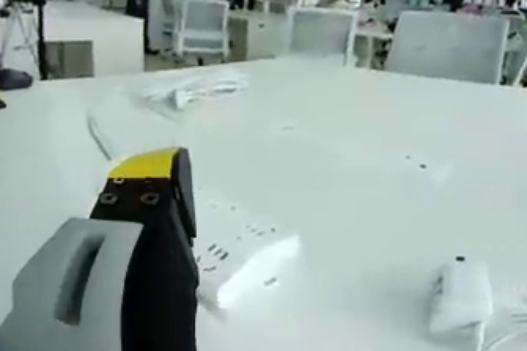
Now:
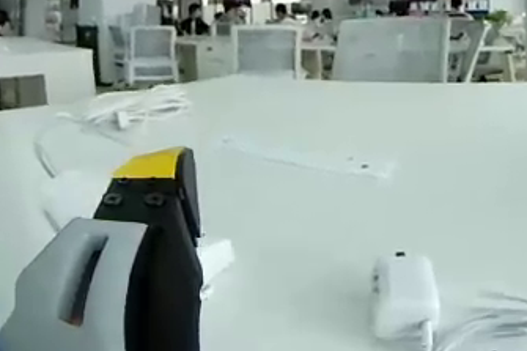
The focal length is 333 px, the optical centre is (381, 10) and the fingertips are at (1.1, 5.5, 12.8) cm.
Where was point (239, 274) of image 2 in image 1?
[304, 267]
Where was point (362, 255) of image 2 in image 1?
[421, 255]
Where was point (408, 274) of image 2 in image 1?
[468, 279]
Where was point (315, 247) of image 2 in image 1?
[376, 244]
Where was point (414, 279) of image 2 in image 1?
[473, 284]
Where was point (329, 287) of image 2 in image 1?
[389, 285]
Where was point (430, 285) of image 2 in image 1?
[486, 290]
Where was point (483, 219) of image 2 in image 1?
out of view
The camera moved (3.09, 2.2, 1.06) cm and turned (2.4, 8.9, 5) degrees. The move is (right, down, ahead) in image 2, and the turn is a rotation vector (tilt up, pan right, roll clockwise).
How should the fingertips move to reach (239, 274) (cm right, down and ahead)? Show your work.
Same point in image 1: (304, 267)
Lens distortion: too large to triangulate
Depth ≈ 16.6 cm
Right of the camera ≈ -10.1 cm
Down from the camera ≈ 18.9 cm
Offset = (right, down, depth) - fingertips = (-10.1, 18.9, 16.6) - (1.1, 5.5, 12.8) = (-11.2, 13.4, 3.8) cm
Would closing now pinch that exact spot? no
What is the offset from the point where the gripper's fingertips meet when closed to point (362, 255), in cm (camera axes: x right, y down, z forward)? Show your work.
Same point in image 1: (421, 255)
Lens distortion: too large to triangulate
Depth ≈ 20.7 cm
Right of the camera ≈ -1.5 cm
Down from the camera ≈ 19.0 cm
Offset = (right, down, depth) - fingertips = (-1.5, 19.0, 20.7) - (1.1, 5.5, 12.8) = (-2.6, 13.5, 7.9) cm
Would closing now pinch that exact spot? no
